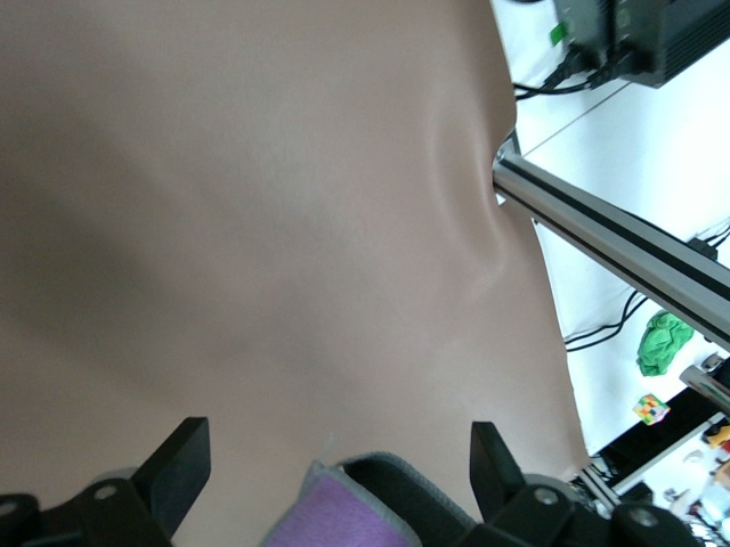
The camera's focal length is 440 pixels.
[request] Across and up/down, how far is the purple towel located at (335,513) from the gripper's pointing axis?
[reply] 3 millimeters to the left / 37 millimeters down.
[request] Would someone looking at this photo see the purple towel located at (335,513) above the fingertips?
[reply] No.
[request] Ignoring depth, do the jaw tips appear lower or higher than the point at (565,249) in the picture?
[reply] Lower.
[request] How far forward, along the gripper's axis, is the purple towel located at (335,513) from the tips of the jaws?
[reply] 16 millimeters.
